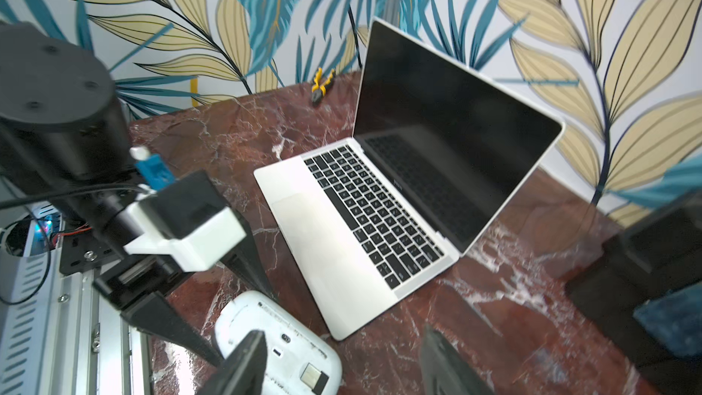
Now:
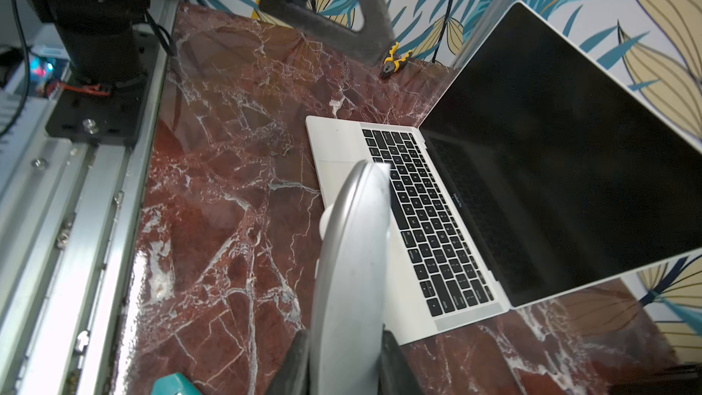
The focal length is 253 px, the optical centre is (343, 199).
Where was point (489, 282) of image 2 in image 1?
[437, 241]
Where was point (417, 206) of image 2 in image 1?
[363, 205]
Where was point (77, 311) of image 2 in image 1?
[121, 390]
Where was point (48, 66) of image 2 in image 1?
[48, 223]
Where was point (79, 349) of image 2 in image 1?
out of view
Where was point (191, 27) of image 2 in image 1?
[144, 140]
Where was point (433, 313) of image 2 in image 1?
[392, 286]
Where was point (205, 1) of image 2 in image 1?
[152, 110]
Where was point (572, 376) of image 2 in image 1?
[529, 290]
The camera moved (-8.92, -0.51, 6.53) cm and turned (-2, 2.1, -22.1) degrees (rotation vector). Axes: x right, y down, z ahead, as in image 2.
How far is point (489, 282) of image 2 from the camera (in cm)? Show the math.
In image 1: (437, 241)
Lens distortion: small
With the camera's turn undone = (437, 241) rotated by (2, -2.1, 22.1) degrees = (406, 262)
Parallax in x = 406 − 489 = -83 px
Pixels from centre = 406 − 343 = 63 px
Depth = (focal length × move right − pixels from centre × move ahead) ÷ parallax = (253 × (-8.92) − 63 × 6.53) ÷ (-83) = (-2256.76 − 411.39) ÷ (-83) = -2668.15 ÷ (-83) = 32.1 cm
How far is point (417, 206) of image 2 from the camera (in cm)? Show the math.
In image 1: (363, 205)
Lens distortion: small
With the camera's turn undone = (363, 205) rotated by (2, -2.1, 22.1) degrees = (352, 202)
Parallax in x = 352 − 417 = -65 px
Pixels from centre = 352 − 343 = 9 px
Depth = (focal length × move right − pixels from centre × move ahead) ÷ parallax = (253 × (-8.92) − 9 × 6.53) ÷ (-65) = (-2256.76 − 58.77) ÷ (-65) = -2315.53 ÷ (-65) = 35.6 cm
